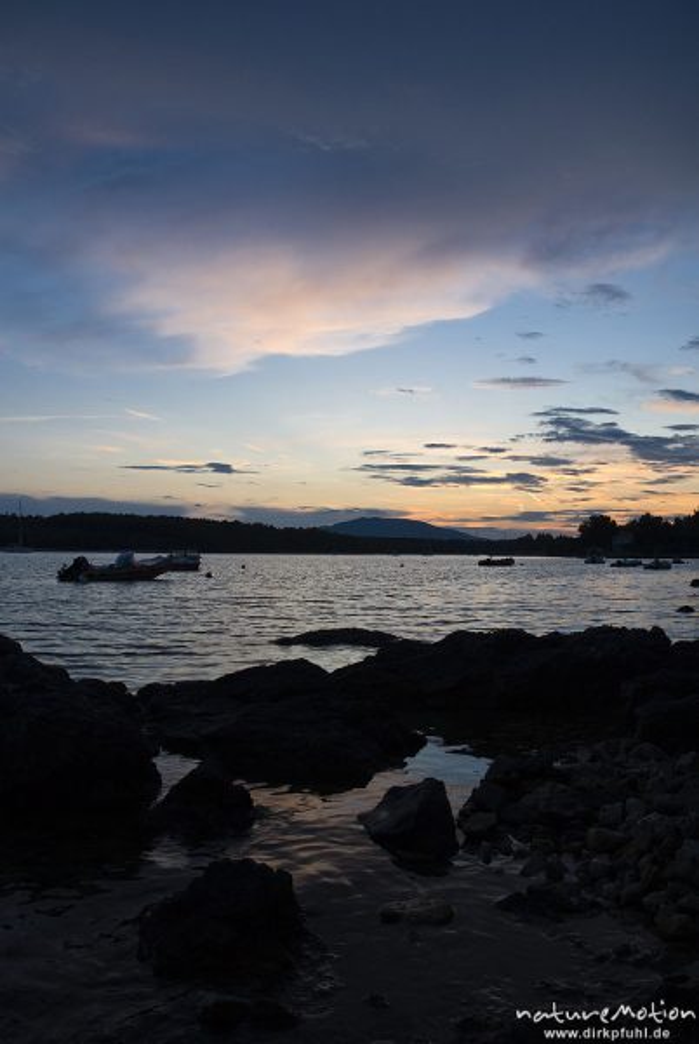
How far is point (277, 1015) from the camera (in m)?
6.324
